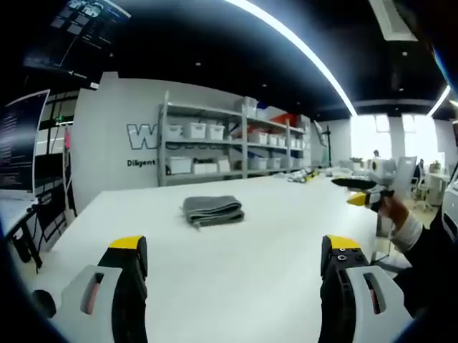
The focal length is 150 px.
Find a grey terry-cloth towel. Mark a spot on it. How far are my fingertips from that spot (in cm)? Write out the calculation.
Where the fingertips would meet: at (228, 229), depth ≈ 12.4 cm
Grey terry-cloth towel: at (204, 211), depth ≈ 43.8 cm
Forward = object depth - fingertip depth = 43.8 - 12.4 = 31.4 cm
Right of the fingertips ≈ -8.0 cm
Down from the fingertips ≈ 7.0 cm
Total distance = sqrt(forward^2 + right^2 + down^2) = sqrt(31.4^2 + (-8.0)^2 + 7.0^2) = 33.2 cm
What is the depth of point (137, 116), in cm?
220.6
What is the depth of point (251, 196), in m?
0.780
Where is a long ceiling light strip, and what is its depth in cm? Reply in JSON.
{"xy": [309, 53], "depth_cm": 155.8}
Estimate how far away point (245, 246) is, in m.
0.319
